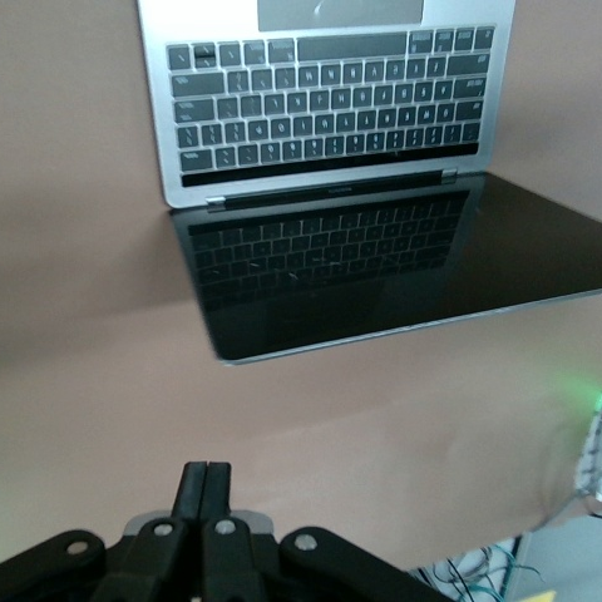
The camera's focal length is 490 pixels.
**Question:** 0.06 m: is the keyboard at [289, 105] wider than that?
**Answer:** Yep.

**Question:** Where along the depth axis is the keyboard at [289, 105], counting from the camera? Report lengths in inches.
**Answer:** 15.1 in.

